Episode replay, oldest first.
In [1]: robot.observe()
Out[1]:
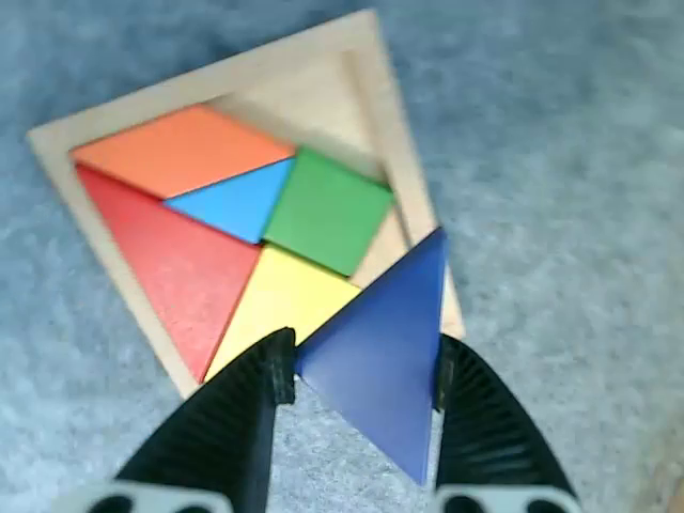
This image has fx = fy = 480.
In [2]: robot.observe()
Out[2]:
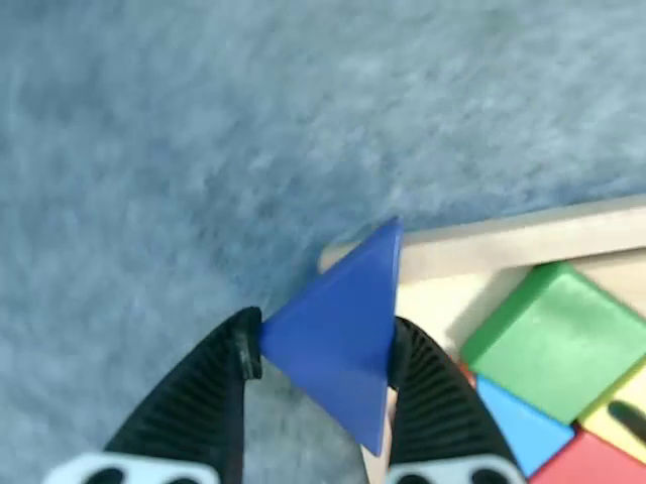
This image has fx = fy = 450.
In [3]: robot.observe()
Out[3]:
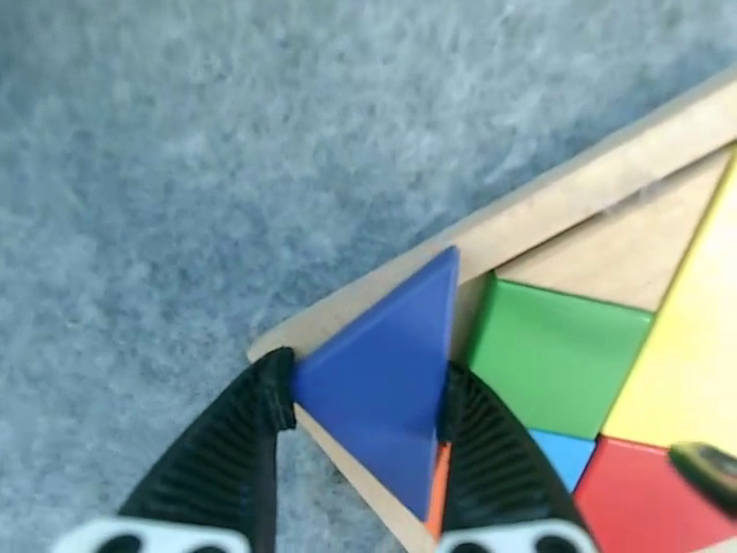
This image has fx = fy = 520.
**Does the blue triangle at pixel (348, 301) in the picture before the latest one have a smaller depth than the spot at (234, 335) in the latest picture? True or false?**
True

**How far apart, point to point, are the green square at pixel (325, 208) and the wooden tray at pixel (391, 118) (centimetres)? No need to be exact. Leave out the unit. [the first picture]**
4

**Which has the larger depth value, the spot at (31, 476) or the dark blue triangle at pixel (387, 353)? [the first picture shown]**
spot at (31, 476)

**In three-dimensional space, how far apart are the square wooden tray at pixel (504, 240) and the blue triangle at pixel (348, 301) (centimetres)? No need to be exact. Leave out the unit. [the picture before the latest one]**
4

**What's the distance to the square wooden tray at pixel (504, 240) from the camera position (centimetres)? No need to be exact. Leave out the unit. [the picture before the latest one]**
11

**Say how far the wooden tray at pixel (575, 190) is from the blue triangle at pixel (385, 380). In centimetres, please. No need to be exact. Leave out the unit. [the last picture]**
5

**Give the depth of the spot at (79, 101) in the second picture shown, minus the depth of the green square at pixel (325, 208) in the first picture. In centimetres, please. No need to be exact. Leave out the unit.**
-6

